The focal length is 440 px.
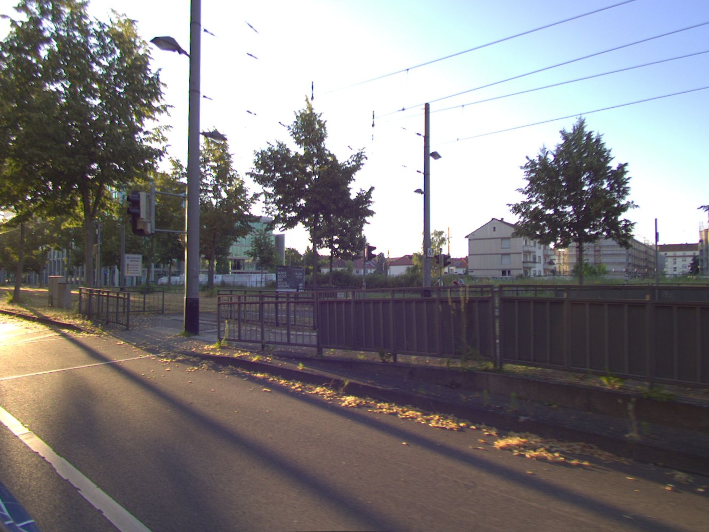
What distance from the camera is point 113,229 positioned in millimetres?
43285

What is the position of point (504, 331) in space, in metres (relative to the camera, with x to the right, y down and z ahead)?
(1.65, 0.71, 4.95)

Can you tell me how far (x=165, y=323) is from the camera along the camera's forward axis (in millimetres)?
13407

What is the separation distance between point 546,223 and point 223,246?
116 ft

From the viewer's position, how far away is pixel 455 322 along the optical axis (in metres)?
5.33

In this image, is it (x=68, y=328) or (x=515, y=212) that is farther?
(x=515, y=212)

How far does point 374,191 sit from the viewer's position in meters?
22.7

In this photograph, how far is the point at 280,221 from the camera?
23.4m

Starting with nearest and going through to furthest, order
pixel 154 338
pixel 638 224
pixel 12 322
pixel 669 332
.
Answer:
pixel 669 332
pixel 154 338
pixel 12 322
pixel 638 224

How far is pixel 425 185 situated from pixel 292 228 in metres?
8.31

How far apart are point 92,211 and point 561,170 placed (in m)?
23.3

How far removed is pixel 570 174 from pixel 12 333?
87.1 ft

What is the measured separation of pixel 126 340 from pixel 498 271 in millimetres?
77341

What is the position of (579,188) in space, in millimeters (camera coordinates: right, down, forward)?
(12439, -4164, 24892)

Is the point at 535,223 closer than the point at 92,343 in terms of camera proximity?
No

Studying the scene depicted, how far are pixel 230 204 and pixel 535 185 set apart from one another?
18.5 m

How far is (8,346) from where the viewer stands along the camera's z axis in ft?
31.3

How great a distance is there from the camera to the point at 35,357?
817 cm

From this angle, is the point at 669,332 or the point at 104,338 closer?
the point at 669,332

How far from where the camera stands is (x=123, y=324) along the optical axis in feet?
41.8

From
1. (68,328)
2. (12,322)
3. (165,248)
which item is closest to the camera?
(68,328)

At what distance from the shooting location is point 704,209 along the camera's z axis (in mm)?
22219

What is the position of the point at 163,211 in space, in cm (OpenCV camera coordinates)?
(-1572, -440, 3591)
